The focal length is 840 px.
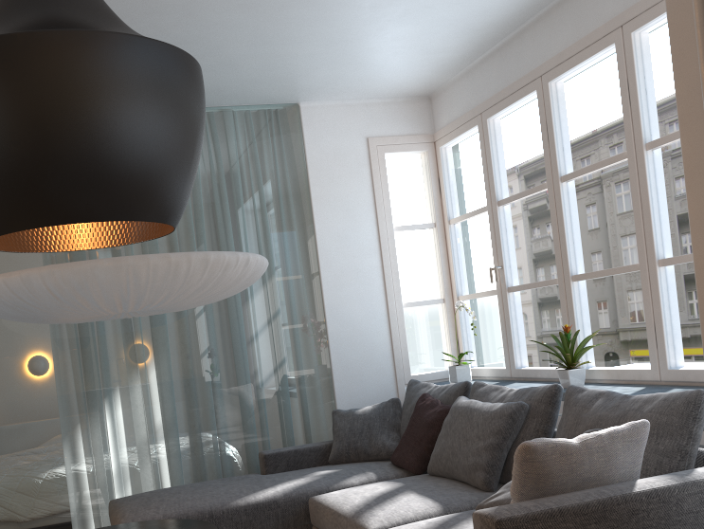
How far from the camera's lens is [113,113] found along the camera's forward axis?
1.08m

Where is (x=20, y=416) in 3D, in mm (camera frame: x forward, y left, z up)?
(4932, 2016, -917)

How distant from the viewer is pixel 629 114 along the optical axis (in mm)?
4058

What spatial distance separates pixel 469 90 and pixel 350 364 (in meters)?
1.92

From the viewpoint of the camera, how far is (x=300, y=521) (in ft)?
13.9

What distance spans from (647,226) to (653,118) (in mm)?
32608

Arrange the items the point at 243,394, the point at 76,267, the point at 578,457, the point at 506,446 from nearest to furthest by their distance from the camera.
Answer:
the point at 578,457 < the point at 76,267 < the point at 506,446 < the point at 243,394

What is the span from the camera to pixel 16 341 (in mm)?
4981

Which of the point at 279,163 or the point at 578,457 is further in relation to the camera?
the point at 279,163

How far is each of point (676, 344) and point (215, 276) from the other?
3291 centimetres

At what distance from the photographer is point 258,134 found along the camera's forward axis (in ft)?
18.5

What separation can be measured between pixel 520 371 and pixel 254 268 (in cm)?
201

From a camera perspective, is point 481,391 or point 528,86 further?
point 528,86

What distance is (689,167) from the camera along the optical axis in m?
2.36

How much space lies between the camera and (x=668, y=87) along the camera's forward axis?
26.6 metres

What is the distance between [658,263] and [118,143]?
3321mm

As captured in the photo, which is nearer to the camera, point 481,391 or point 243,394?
point 481,391

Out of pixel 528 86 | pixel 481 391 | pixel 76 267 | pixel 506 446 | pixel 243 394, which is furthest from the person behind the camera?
pixel 243 394

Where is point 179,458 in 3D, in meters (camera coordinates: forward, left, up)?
(5.21, 1.10, -1.23)

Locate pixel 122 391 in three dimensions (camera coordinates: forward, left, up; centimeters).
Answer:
(514, 144, -79)

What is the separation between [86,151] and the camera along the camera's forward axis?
107cm

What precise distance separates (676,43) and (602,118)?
26.9m

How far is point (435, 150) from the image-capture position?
6.03 m
